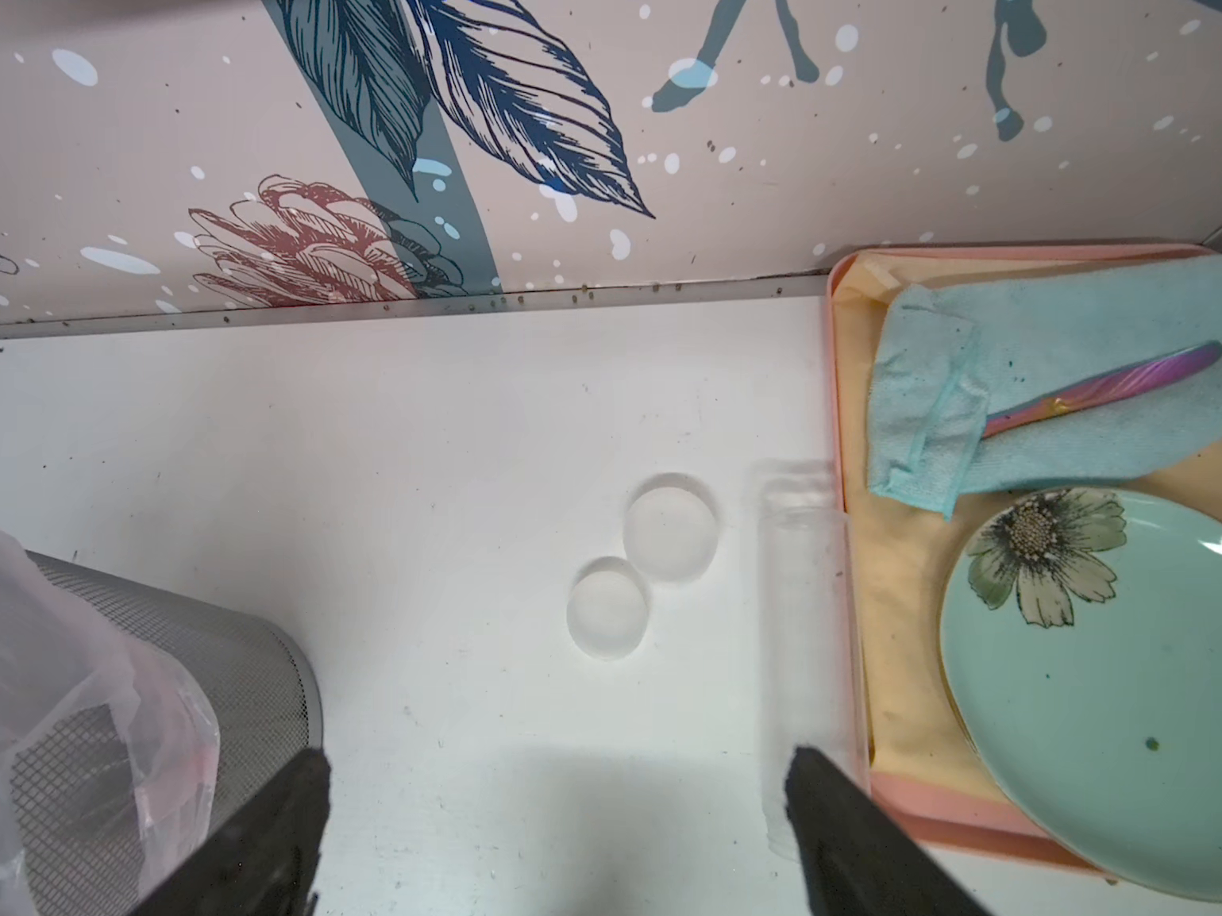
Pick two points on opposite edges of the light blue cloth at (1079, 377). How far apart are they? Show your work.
True size ≈ 14.2 cm
Endpoints: (1069, 274), (1090, 483)
Apparent size = √((1090 − 1069)² + (483 − 274)²) = 210 px
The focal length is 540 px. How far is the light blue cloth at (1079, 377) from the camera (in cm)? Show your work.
Distance = focal length × true size / apparent size = 540 × 14.2 / 210 = 36.5 cm
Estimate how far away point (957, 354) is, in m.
0.36
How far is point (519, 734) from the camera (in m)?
0.36
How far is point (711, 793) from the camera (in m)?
0.33
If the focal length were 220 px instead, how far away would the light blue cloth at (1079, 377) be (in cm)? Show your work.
Distance = focal length × true size / apparent size = 220 × 14.2 / 210 = 14.9 cm
